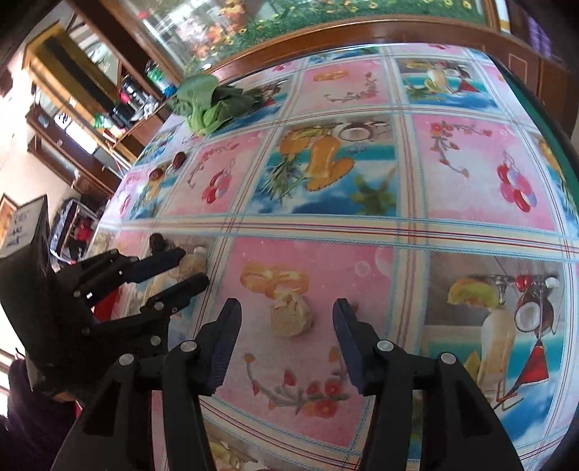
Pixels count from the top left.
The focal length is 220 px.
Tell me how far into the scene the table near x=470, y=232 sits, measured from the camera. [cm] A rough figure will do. I'd estimate 11 centimetres.
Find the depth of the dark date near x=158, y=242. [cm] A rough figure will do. The depth is 22 centimetres.
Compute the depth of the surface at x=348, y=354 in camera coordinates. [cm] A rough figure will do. The depth is 8 centimetres.
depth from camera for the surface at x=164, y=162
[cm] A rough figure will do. Roughly 36 centimetres.
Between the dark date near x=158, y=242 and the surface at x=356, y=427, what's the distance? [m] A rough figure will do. Around 0.25 metres, point to point.
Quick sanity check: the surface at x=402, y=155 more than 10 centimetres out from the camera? Yes.
